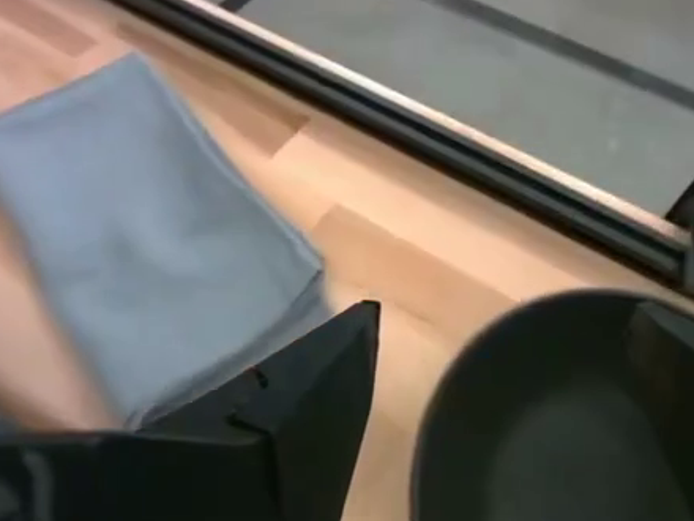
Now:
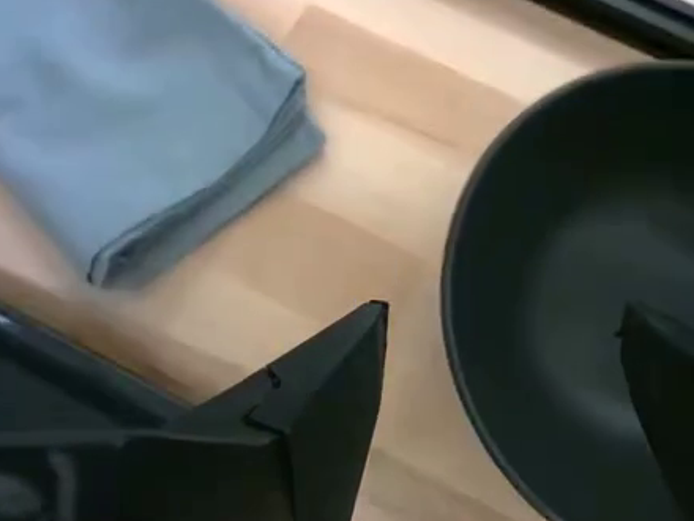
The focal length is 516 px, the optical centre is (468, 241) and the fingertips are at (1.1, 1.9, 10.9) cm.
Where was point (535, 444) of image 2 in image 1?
out of view
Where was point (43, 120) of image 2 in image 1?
[109, 287]
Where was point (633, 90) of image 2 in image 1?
[599, 308]
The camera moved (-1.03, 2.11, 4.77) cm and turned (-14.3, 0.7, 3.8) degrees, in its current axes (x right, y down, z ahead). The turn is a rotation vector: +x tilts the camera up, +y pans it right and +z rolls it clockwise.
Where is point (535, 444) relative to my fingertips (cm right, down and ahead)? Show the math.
Same point in image 1: out of view, so can't triangulate
Depth by eye ~ 16.1 cm
Right of the camera = (x - centre x) * depth / focal length = (535 - 468) * 16.1 / 516 = 2.1 cm
Down from the camera = (y - centre y) * depth / focal length = (444 - 241) * 16.1 / 516 = 6.3 cm
Offset = (right, down, depth) - fingertips = (2.1, 6.3, 16.1) - (1.1, 1.9, 10.9) = (1.0, 4.4, 5.2) cm
Between the fingers? no
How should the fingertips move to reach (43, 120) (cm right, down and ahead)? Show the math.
Same point in image 1: (109, 287)
Lens distortion: small
With the camera's turn undone = (109, 287) rotated by (14.3, -0.7, -3.8) degrees = (98, 182)
Disparity in y = 182 - 120 = 62 px
Pixels from centre = 182 - 241 = -59 px
Depth = (focal length * move down - pixels from centre * move ahead) / disparity = (516 * 2.11 - (-59) * 4.77) / 62 = (1088.76 - (-281.43)) / 62 = 1370.19 / 62 = 22.1 cm
Right of the camera ~ -18.5 cm
Down from the camera ~ -5.2 cm
Offset = (right, down, depth) - fingertips = (-18.5, -5.2, 22.1) - (1.1, 1.9, 10.9) = (-19.6, -7.1, 11.2) cm
Between the fingers? no
